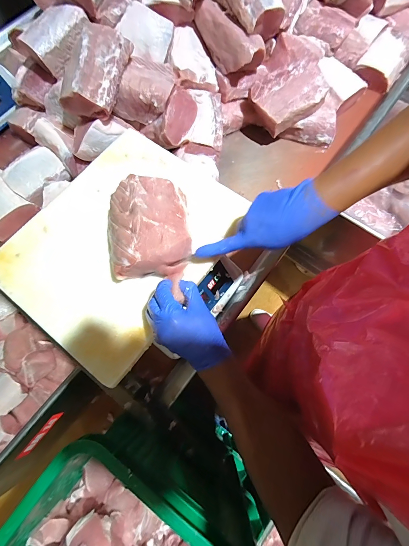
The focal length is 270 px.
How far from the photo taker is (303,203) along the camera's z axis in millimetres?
344

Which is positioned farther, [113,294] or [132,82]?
[132,82]

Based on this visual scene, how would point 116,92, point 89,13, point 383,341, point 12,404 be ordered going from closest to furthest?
point 383,341 → point 116,92 → point 89,13 → point 12,404

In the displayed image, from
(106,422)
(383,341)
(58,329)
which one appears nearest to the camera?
(383,341)

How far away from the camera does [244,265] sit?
0.61m

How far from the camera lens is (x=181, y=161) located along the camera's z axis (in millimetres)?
514

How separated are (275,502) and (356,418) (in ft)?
0.77

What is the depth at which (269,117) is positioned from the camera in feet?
2.18

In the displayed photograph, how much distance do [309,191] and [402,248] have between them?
0.14 meters

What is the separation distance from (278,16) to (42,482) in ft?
3.22

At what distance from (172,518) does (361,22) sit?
4.049 feet

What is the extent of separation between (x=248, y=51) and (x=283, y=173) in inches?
11.19

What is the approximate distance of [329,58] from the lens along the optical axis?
749 mm

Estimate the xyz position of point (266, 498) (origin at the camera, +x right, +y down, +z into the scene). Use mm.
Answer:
(72, 260, 313)

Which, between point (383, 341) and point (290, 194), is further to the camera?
point (290, 194)

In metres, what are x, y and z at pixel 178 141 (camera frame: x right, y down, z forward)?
(-0.063, -0.314, 0.648)

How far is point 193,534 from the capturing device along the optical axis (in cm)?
33.5

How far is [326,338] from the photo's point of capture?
0.23 meters

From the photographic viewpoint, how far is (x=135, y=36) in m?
0.62

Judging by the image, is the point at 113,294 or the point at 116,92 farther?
the point at 116,92

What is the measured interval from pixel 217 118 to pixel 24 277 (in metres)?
0.55

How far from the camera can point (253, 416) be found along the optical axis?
1.127 feet

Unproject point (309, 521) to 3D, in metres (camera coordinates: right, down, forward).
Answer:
(0.110, 0.260, 0.285)
